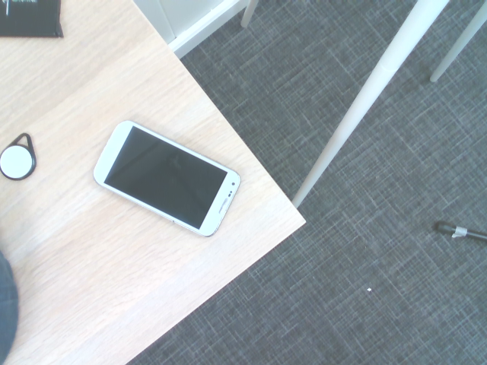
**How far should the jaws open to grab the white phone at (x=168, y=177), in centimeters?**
6

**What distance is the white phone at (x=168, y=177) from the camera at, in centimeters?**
41

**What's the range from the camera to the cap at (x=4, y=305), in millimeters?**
391

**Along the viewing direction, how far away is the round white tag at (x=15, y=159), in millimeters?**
414

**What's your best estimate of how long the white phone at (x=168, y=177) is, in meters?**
0.12

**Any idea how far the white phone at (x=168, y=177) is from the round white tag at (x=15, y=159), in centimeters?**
14

